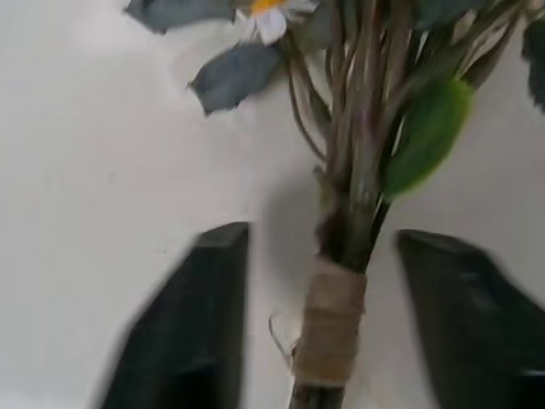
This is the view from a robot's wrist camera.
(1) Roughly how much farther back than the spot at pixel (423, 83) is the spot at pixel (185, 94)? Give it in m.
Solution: 0.031 m
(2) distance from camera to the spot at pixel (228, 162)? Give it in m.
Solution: 0.124 m
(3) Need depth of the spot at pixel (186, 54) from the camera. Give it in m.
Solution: 0.126 m
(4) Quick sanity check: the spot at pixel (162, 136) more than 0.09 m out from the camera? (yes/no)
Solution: yes
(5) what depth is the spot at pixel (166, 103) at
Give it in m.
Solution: 0.125 m
